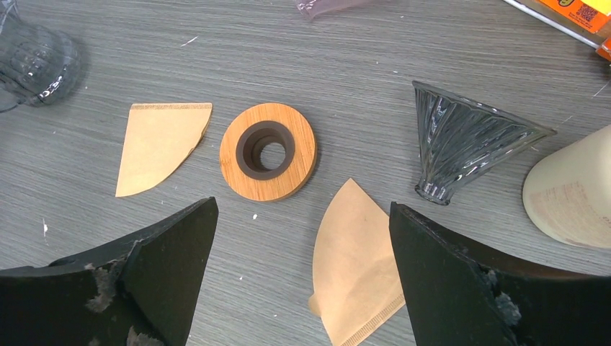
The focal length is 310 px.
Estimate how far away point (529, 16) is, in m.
0.298
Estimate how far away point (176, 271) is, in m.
0.107
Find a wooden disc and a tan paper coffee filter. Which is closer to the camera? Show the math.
Wooden disc: pixel (257, 129), depth ~ 31.3 cm
Tan paper coffee filter: pixel (166, 125), depth ~ 36.9 cm
Compare the depths: 31.3 < 36.9
Answer: wooden disc
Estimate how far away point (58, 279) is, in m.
0.056
